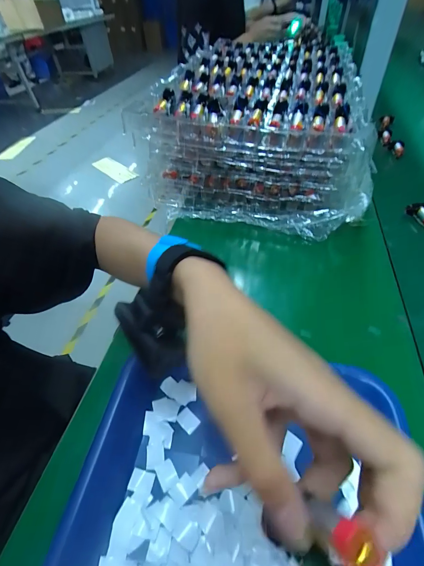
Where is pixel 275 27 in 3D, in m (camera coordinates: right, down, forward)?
(0.265, -1.066, 1.155)

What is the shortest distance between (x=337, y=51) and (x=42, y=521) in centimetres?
90.7

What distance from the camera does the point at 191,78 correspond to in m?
0.46

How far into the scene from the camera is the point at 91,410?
275mm

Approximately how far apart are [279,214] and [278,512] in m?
0.39

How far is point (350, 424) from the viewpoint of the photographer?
0.11 meters

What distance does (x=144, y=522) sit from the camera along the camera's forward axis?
213mm

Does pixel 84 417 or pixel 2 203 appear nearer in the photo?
pixel 2 203

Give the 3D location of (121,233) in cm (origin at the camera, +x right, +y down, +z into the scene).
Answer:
(-9.4, -5.1, 28.6)

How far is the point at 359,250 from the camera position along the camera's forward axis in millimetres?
490

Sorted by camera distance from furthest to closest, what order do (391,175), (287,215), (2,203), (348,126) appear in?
(391,175)
(287,215)
(348,126)
(2,203)

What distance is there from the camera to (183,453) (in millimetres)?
244

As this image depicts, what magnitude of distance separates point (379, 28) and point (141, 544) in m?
0.98

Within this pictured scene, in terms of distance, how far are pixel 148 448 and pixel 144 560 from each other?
0.07m

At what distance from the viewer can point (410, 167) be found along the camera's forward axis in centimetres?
60.7

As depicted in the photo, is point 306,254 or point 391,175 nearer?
point 306,254

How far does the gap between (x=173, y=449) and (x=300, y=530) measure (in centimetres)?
15.6

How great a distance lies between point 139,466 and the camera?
239mm

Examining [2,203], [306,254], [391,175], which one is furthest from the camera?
[391,175]

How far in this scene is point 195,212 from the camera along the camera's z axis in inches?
19.30

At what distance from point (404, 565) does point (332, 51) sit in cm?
84.2

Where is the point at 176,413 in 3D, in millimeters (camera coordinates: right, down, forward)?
(-34, 126, 266)

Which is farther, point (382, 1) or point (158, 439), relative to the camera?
point (382, 1)
